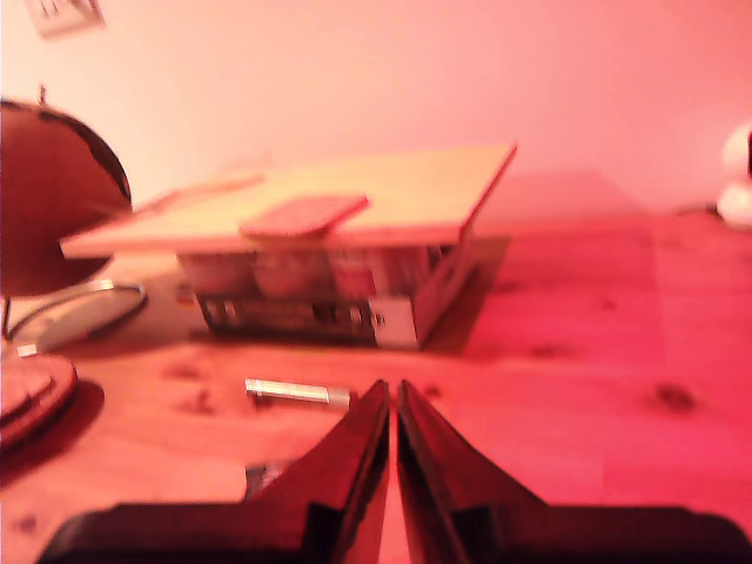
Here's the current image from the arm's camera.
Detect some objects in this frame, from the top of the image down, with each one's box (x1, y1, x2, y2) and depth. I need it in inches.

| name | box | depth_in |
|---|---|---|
| brown round lamp | [0, 89, 146, 341] | 25.3 |
| flat wooden board | [61, 146, 516, 256] | 20.4 |
| cardboard box | [61, 146, 516, 349] | 20.0 |
| round wooden coaster | [0, 355, 78, 450] | 19.3 |

